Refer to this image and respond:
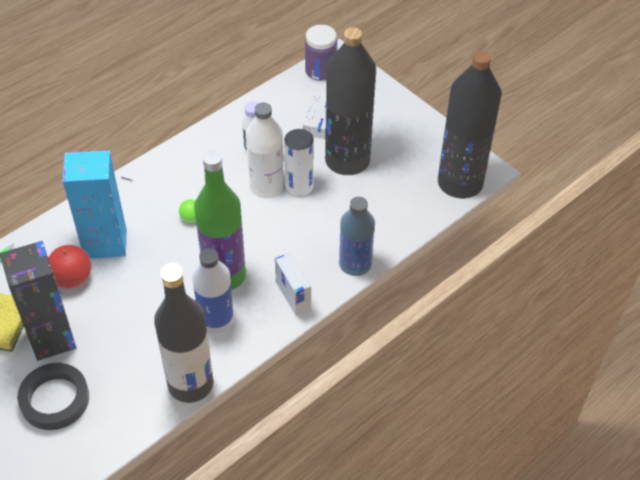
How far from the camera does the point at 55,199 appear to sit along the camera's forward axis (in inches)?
108.10

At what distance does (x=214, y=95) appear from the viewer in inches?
117.90

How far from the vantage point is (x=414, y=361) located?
1.35 m

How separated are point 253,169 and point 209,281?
31.1 cm

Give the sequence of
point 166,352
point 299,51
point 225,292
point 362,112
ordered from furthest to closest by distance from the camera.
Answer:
point 299,51
point 362,112
point 225,292
point 166,352

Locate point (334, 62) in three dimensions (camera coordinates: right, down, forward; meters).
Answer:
(0.025, -0.306, 1.797)

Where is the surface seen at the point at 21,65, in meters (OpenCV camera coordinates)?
(-0.879, -0.514, 3.065)

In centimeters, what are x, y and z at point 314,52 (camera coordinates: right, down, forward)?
(-1.1, -37.3, 207.4)

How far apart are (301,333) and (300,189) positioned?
0.989ft

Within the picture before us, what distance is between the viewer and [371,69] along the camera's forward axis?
5.911 ft

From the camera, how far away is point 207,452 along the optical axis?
2.30 meters

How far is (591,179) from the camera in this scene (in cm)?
141.5

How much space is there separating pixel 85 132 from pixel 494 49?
1230 millimetres

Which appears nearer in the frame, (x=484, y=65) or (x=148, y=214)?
(x=484, y=65)

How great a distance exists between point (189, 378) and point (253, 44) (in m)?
1.72

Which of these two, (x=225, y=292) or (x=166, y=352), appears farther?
(x=225, y=292)

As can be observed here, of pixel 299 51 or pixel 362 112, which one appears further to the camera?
pixel 299 51

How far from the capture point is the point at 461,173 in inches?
74.38

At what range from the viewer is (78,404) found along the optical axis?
163.9 cm

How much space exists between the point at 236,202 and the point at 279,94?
50.2 centimetres

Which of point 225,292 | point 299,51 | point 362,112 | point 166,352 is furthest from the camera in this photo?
point 299,51

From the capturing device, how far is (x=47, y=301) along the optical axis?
1610mm

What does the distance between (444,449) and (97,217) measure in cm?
69.7
